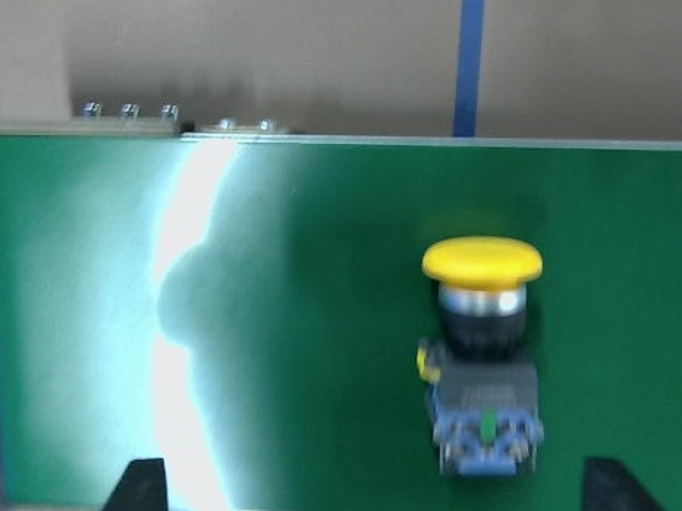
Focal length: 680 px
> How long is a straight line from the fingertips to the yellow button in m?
0.097 meters.
